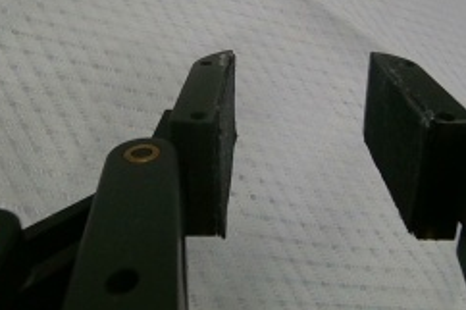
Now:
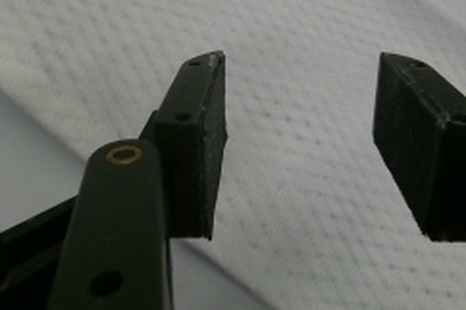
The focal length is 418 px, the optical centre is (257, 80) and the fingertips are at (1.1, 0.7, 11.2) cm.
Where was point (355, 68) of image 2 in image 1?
[313, 89]
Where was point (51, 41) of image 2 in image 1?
out of view
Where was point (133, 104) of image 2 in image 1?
[45, 174]
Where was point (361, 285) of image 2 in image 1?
out of view
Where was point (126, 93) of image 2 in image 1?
[36, 163]
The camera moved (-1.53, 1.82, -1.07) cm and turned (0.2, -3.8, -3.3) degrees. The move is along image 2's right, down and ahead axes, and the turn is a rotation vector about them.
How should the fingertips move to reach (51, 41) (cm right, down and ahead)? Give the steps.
Same point in image 1: out of view, so can't triangulate
Depth by eye ~ 14.0 cm
Right of the camera = (x - centre x) * depth / focal length = (51 - 257) * 14.0 / 418 = -6.9 cm
Down from the camera = (y - centre y) * depth / focal length = (41 - 80) * 14.0 / 418 = -1.3 cm
Offset = (right, down, depth) - fingertips = (-6.9, -1.3, 14.0) - (1.1, 0.7, 11.2) = (-8.0, -2.0, 2.8) cm
If I closed now, would that point be between the fingertips? no
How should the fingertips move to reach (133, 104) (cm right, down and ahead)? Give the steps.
Same point in image 1: (45, 174)
Lens distortion: small
With the camera's turn undone = (45, 174) rotated by (-0.2, 3.8, 3.3) degrees = (74, 161)
Shift in x = 74 - 133 = -59 px
Pixels from centre = 74 - 257 = -183 px
Depth = (focal length * move right - pixels from centre * move ahead) / shift = (418 * (-1.53) - (-183) * (-1.07)) / (-59) = (-639.54 - 195.81) / (-59) = -835.35 / (-59) = 14.2 cm
Right of the camera = (x - centre x) * depth / focal length = (133 - 257) * 14.2 / 418 = -4.2 cm
Down from the camera = (y - centre y) * depth / focal length = (104 - 80) * 14.2 / 418 = 0.8 cm
Offset = (right, down, depth) - fingertips = (-4.2, 0.8, 14.2) - (1.1, 0.7, 11.2) = (-5.3, 0.1, 3.0) cm
If I closed now, would that point be between the fingertips? no
